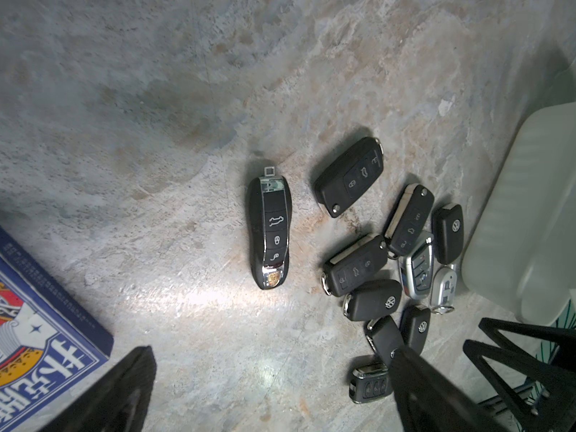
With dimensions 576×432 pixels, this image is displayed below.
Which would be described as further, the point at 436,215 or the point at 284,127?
the point at 436,215

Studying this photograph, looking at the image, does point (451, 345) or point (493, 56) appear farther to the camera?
point (451, 345)

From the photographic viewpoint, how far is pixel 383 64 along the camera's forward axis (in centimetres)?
19.5

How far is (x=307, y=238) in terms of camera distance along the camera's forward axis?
19.8 centimetres

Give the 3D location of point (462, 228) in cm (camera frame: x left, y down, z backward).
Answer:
(-18.5, 1.2, -27.4)

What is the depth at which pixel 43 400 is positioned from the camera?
115 millimetres

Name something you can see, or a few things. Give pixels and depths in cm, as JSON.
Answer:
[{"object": "table", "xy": [224, 299], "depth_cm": 17.3}]

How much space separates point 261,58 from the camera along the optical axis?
0.15 meters

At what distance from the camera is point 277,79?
0.517ft

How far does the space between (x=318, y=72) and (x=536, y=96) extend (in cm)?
30.8

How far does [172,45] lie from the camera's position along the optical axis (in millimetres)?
126

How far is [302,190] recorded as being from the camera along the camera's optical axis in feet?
0.61

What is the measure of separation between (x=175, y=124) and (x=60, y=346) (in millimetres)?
124

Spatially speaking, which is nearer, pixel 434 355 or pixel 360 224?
pixel 360 224

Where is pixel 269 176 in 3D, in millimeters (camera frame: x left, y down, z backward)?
(13, -24, -158)

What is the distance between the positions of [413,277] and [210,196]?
0.22 m

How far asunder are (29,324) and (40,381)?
1.22 inches

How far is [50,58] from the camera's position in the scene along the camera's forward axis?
104 millimetres
